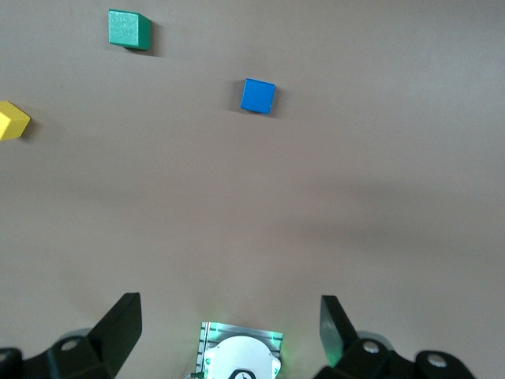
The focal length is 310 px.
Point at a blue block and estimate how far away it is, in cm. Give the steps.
Location: (258, 92)
Edges: (254, 111), (260, 81)
Apparent size = sqrt((260 - 254)^2 + (111 - 81)^2) = 31 px
Physical size ≈ 4.9 cm
Depth = focal length * physical size / apparent size = 310 * 4.9 / 31 = 49.0 cm
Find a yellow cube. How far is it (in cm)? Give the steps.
Location: (14, 120)
Edges: (15, 106), (15, 137)
Apparent size = 137 - 106 = 31 px
Physical size ≈ 5.6 cm
Depth = focal length * physical size / apparent size = 310 * 5.6 / 31 = 56.0 cm
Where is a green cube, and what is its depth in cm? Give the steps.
Location: (129, 27)
Edges: (109, 27), (150, 32)
Apparent size = sqrt((150 - 109)^2 + (32 - 27)^2) = 41 px
Physical size ≈ 6.4 cm
Depth = focal length * physical size / apparent size = 310 * 6.4 / 41 = 48.4 cm
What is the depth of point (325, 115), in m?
0.56
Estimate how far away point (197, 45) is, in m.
0.53
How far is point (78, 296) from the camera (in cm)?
69.8
